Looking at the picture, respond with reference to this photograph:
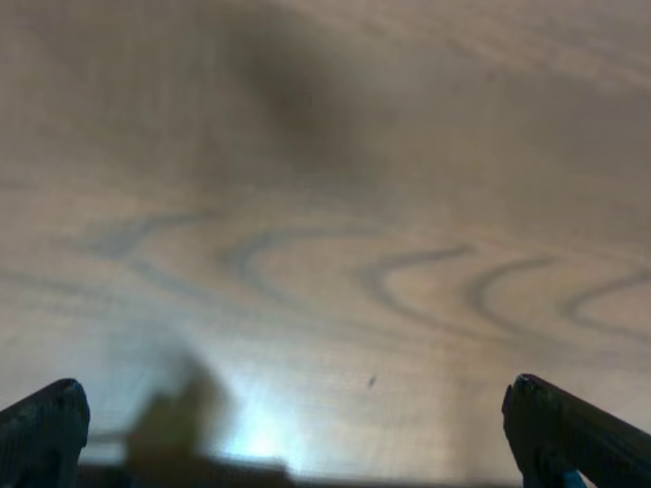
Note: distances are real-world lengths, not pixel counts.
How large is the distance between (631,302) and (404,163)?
0.254m

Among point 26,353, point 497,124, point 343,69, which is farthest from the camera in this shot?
point 497,124

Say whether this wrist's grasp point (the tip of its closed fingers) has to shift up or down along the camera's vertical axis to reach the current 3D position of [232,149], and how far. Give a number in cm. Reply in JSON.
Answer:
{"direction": "up", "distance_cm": 11.0}

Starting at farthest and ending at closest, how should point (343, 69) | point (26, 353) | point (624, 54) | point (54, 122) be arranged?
point (624, 54), point (343, 69), point (54, 122), point (26, 353)

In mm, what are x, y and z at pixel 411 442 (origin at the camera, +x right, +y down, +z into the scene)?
(69, 161, 360)

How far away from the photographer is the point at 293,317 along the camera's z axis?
1.141 feet

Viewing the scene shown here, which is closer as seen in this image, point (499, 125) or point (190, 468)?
point (190, 468)

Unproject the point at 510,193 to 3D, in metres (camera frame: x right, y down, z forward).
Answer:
(0.167, -0.046, 0.409)

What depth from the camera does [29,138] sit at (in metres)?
0.314

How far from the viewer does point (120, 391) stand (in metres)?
0.310

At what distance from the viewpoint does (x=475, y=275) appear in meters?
0.391

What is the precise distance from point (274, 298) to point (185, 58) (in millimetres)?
207

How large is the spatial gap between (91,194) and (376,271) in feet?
0.759

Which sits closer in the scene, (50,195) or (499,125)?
(50,195)

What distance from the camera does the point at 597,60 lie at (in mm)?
452

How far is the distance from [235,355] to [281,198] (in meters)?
0.129

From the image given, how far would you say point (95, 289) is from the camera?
314 millimetres

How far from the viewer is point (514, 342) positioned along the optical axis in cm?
39.2

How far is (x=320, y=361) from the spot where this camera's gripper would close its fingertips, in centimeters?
26.1

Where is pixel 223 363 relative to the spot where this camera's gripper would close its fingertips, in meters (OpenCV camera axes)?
(-0.071, 0.057, 0.235)

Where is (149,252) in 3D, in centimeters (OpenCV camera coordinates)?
(-13.4, 0.7, 32.6)

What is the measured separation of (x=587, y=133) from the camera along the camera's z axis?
439 mm

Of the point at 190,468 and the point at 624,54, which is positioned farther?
the point at 624,54

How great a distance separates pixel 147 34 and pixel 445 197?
28.3 centimetres

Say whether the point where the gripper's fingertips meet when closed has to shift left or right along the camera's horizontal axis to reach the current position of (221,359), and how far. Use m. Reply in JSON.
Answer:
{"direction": "left", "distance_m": 0.072}

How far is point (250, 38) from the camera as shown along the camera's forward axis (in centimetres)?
36.5

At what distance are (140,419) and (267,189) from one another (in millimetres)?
198
